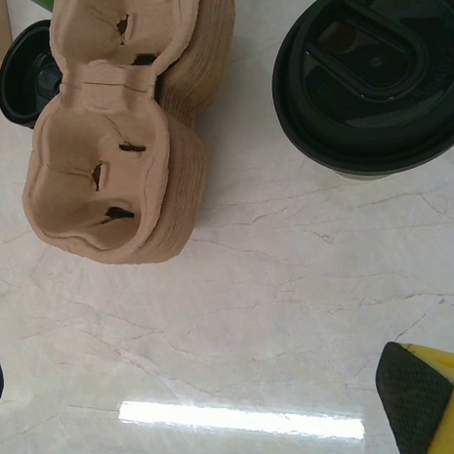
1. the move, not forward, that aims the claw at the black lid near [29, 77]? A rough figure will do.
140 millimetres to the left, 37 millimetres up
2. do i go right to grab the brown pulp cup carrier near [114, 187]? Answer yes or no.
No
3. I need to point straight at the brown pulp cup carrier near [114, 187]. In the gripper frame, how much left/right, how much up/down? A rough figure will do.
52 millimetres to the left, 29 millimetres down
